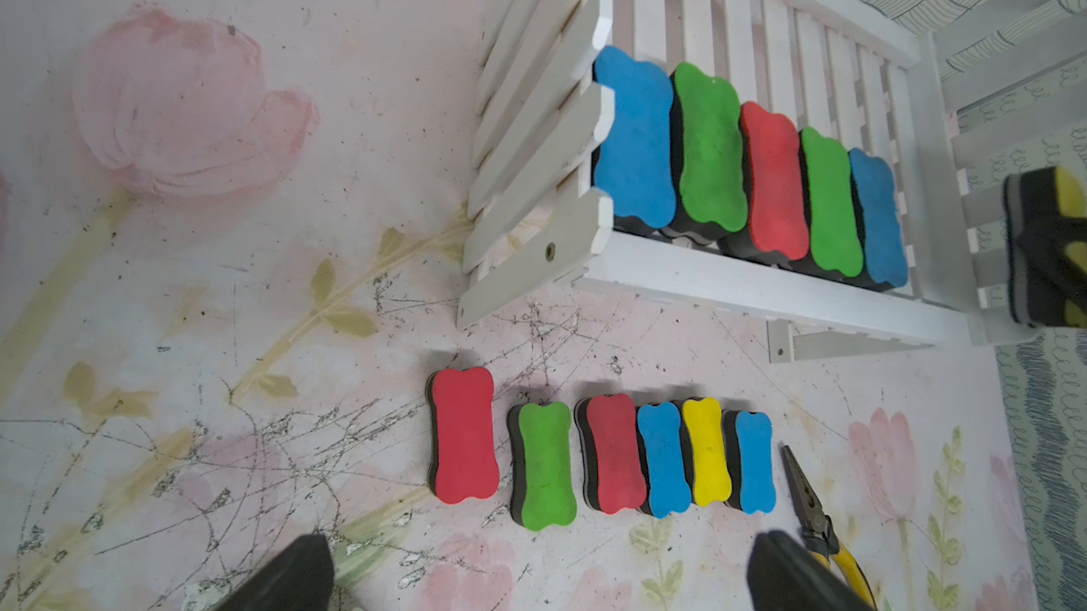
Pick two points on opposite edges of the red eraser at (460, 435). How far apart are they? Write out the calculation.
True size ≈ 3.4 cm
Edge pixels: (434, 437), (493, 434)
Apparent size = sqrt((493 - 434)^2 + (437 - 434)^2) = 59 px
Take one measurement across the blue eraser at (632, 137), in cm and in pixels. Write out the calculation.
True size ≈ 6.5 cm
Edge pixels: (630, 58), (635, 217)
Apparent size = sqrt((635 - 630)^2 + (217 - 58)^2) = 159 px
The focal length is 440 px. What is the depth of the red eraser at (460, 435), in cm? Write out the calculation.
Distance = focal length * true size / apparent size = 440 * 3.4 / 59 = 25.4 cm
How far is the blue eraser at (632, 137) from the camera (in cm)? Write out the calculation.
Distance = focal length * true size / apparent size = 440 * 6.5 / 159 = 18.0 cm
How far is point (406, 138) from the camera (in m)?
0.297
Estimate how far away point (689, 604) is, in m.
0.321
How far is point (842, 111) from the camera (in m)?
0.279
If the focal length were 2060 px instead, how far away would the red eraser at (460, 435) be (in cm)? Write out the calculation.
Distance = focal length * true size / apparent size = 2060 * 3.4 / 59 = 118.7 cm
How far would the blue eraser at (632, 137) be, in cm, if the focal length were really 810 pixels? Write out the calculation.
Distance = focal length * true size / apparent size = 810 * 6.5 / 159 = 33.1 cm
